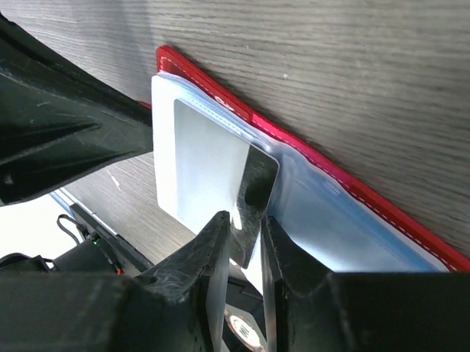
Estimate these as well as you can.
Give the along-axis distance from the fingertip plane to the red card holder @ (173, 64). About 49 mm along the axis.
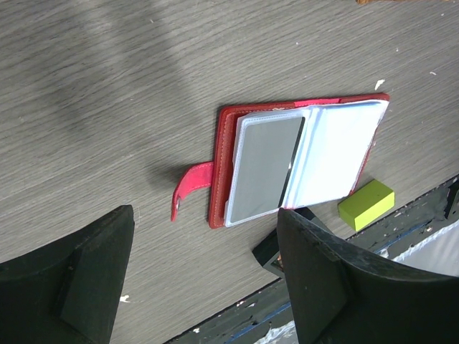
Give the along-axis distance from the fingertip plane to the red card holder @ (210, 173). About 65 mm along the axis.
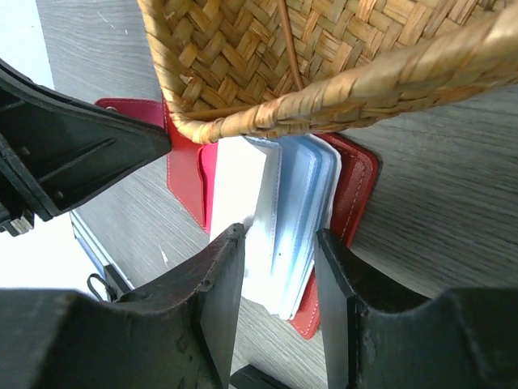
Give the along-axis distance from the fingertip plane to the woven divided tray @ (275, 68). About 44 mm along the axis.
